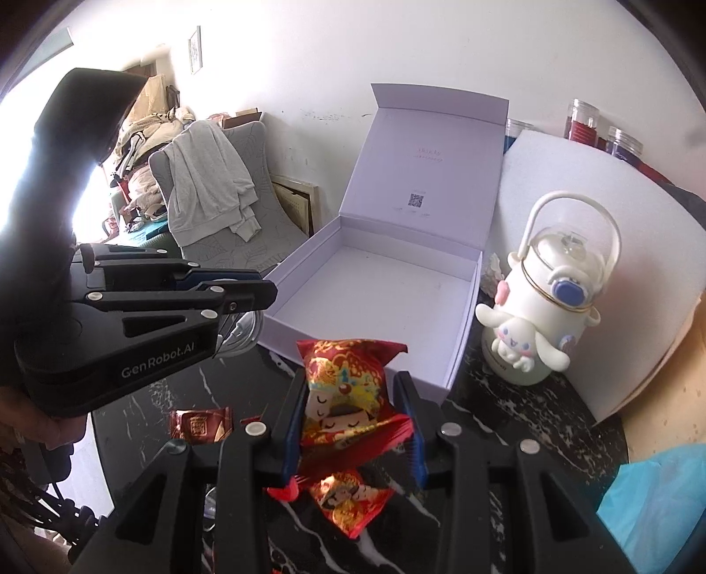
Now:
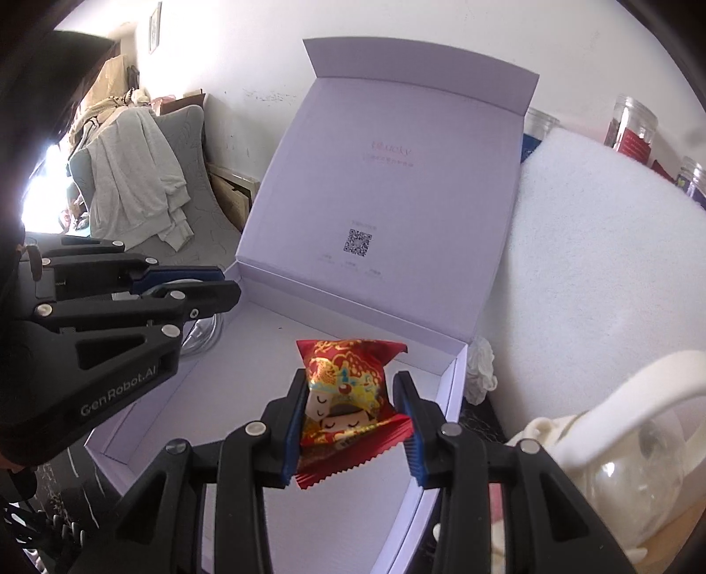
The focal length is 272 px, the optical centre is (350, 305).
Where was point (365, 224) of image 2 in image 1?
[419, 191]
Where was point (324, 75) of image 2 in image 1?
[384, 106]
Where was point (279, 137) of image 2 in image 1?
[336, 148]
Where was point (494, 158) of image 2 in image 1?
[487, 152]
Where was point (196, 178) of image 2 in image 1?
[262, 182]
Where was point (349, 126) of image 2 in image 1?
[404, 139]
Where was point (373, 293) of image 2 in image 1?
[426, 226]
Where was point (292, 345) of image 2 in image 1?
[376, 264]
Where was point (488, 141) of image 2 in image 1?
[483, 143]
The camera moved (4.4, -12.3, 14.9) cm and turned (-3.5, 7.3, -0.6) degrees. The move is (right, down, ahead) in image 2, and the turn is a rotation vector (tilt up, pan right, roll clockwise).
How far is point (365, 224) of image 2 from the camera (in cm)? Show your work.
Match in image 1: (419, 191)
Lens distortion: too large to triangulate
Depth ≈ 21.2 cm
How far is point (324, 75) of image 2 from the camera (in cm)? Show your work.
Match in image 1: (384, 106)
Lens distortion: too large to triangulate
Depth ≈ 21.8 cm
